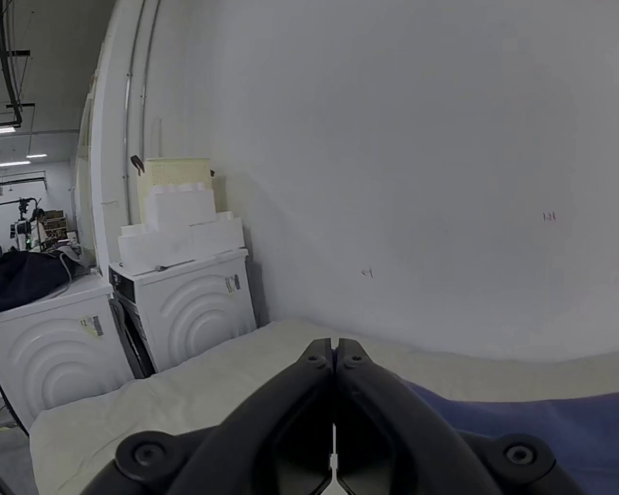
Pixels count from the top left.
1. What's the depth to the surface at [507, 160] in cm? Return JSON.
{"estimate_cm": 62.3}
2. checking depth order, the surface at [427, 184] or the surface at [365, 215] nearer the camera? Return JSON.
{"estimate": "surface at [427, 184]"}
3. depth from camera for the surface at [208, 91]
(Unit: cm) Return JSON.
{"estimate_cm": 152.7}
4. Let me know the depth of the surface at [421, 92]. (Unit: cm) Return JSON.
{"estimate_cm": 74.1}
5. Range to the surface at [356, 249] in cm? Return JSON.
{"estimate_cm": 103.4}
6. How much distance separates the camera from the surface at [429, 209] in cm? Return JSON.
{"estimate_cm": 81.7}
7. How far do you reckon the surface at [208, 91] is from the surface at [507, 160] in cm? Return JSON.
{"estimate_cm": 173.6}
